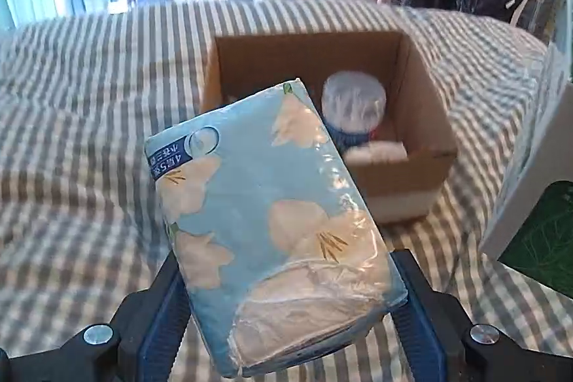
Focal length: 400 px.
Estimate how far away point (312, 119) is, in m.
0.113
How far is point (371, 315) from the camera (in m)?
0.090
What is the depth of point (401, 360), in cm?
28.6
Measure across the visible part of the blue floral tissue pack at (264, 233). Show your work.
True size ~ 5.0 cm
Opposite edges: (180, 268), (360, 195)
Apparent size = sqrt((360 - 180)**2 + (268 - 195)**2) = 194 px
